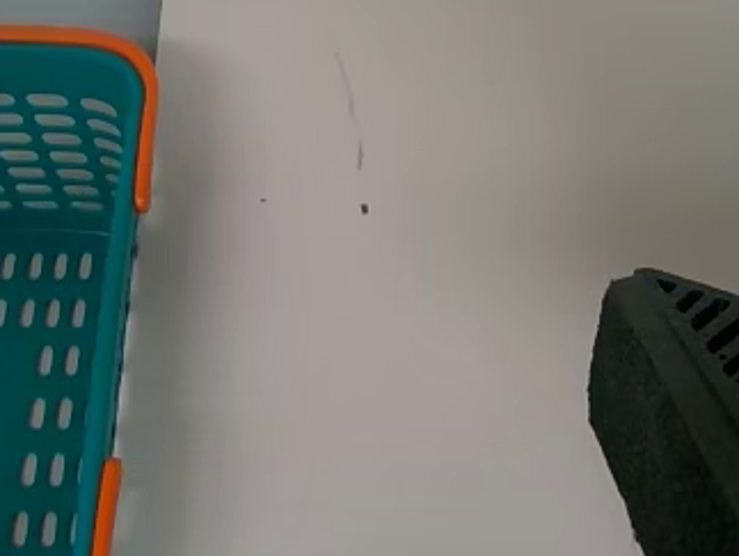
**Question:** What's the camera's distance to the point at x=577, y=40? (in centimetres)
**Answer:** 56.2cm

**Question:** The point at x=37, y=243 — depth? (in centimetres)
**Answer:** 58.7cm

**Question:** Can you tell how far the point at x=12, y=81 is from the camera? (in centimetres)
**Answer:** 51.0cm

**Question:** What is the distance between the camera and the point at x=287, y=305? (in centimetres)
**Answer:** 47.8cm

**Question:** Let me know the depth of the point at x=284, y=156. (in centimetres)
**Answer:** 51.7cm

